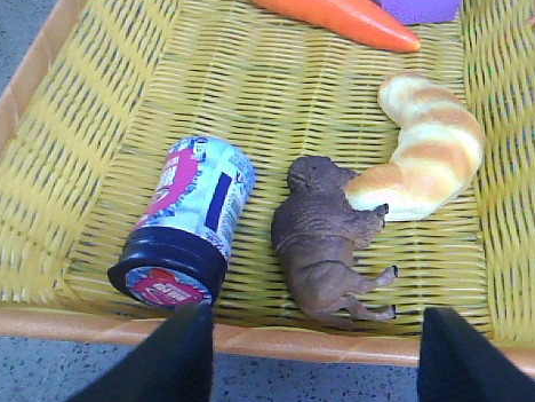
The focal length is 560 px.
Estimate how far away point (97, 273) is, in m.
0.284
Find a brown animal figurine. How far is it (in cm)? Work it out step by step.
Position in the image: (317, 233)
Edge pixels: (318, 156), (346, 328)
Apparent size = sqrt((346 - 318)**2 + (328 - 156)**2) = 174 px
Real size ~ 9.1 cm
Depth = focal length * real size / apparent size = 560 * 9.1 / 174 = 29.3 cm
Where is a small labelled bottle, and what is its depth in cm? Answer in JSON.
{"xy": [173, 262], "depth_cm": 24.2}
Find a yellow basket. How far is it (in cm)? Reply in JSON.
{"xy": [150, 55], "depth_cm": 37.6}
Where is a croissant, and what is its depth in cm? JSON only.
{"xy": [433, 164], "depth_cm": 30.3}
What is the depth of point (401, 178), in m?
0.302
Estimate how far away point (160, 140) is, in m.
0.343
